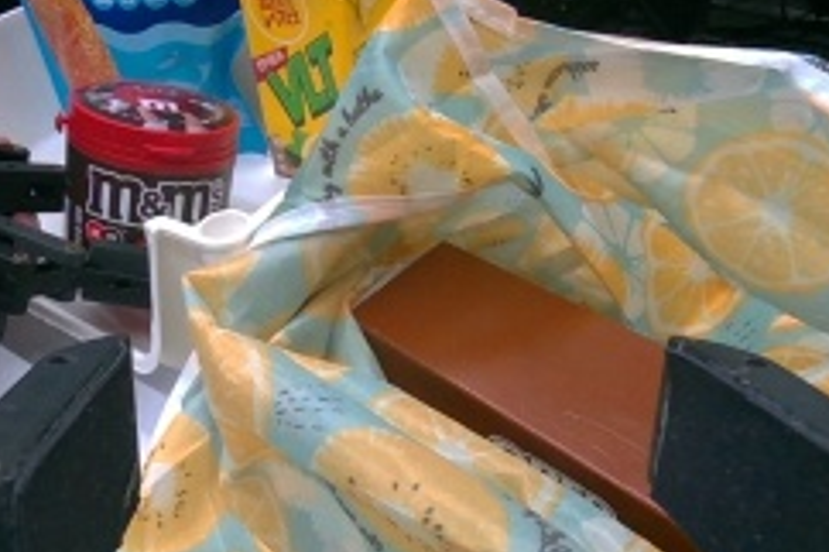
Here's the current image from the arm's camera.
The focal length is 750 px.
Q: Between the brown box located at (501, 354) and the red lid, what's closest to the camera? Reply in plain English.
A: The brown box is closer to the camera.
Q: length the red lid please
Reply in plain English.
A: around 6.3 cm
